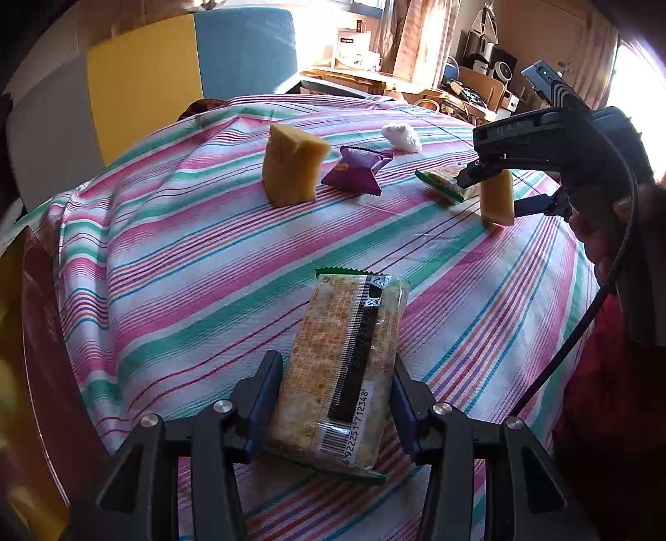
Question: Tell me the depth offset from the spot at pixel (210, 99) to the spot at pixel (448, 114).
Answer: 865 millimeters

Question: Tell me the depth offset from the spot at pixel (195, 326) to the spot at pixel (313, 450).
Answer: -50 millimeters

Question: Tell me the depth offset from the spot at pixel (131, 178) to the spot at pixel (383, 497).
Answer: -137 millimeters

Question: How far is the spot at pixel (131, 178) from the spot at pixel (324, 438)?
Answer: 344 millimeters

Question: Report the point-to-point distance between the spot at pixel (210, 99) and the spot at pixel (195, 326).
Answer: 614 millimeters

